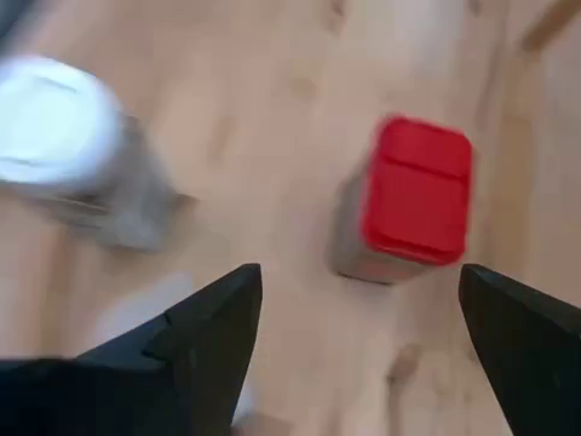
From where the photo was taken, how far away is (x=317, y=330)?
223mm

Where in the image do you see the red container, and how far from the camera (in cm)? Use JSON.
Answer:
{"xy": [415, 200], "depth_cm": 16.3}

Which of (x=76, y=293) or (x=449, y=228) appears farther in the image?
(x=76, y=293)

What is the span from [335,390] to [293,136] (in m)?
0.155

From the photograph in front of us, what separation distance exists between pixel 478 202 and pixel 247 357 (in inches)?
8.54

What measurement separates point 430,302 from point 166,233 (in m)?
0.161

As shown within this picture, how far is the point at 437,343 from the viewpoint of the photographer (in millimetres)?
227

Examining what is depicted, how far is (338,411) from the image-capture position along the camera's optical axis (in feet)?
0.693

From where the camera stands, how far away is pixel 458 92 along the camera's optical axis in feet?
0.920

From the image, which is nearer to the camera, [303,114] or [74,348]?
[74,348]

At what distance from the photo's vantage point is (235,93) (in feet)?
0.858

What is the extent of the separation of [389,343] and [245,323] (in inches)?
6.19

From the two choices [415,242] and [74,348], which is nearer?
[415,242]

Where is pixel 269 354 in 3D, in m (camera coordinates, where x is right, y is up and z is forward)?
(-0.011, -0.074, 0.217)

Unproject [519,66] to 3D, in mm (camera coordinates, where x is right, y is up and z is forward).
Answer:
(181, 120, 293)

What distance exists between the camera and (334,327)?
0.734 feet

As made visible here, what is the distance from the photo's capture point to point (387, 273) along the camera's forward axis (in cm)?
19.9

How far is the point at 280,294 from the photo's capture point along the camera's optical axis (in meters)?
0.227

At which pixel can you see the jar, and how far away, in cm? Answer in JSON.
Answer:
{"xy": [32, 109], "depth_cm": 13.0}
